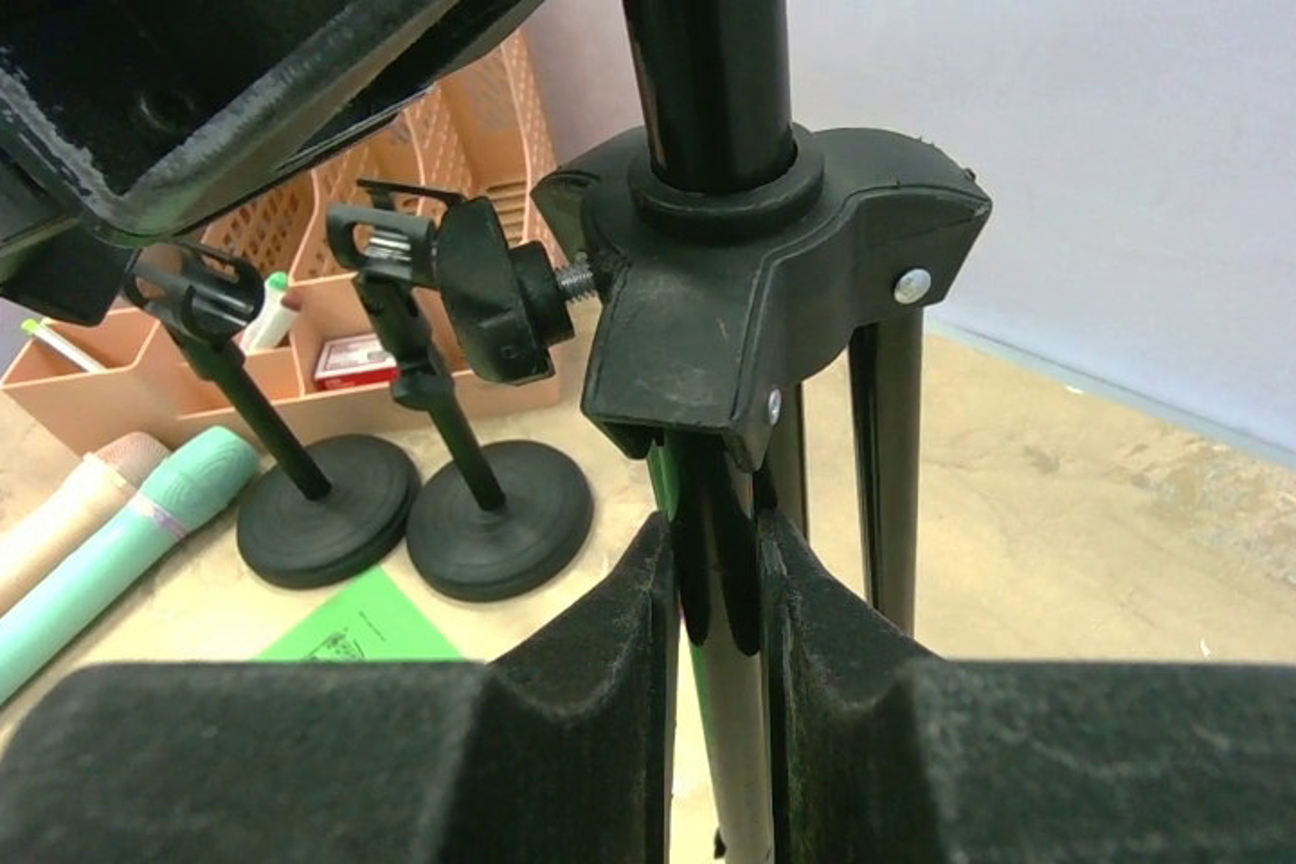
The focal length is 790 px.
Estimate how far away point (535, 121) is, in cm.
63.6
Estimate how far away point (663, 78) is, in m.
0.09
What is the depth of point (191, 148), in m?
0.08
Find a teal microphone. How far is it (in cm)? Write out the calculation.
Position in the image: (202, 476)
Edges: (72, 555), (112, 600)
Apparent size = √((112 - 72)² + (600 - 555)²) = 60 px
Real size ≈ 3.3 cm
Distance = focal length · real size / apparent size = 790 · 3.3 / 60 = 43.5 cm
